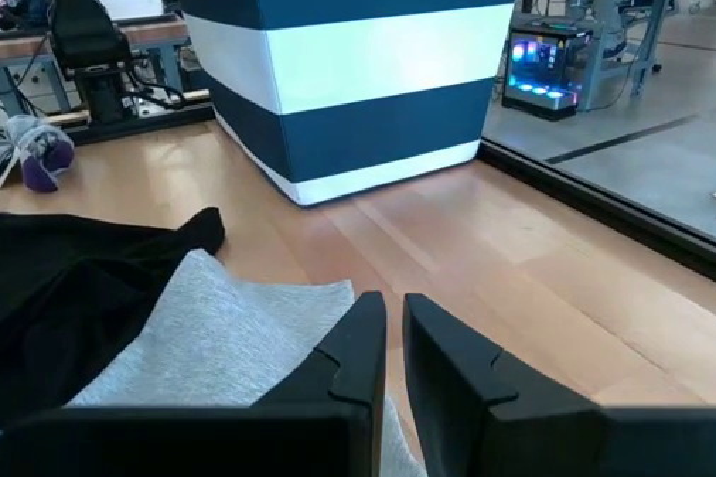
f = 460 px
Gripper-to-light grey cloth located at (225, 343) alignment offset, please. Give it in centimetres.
left by 7.7, then down by 8.1

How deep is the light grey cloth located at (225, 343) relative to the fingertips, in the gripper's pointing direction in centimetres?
11.3

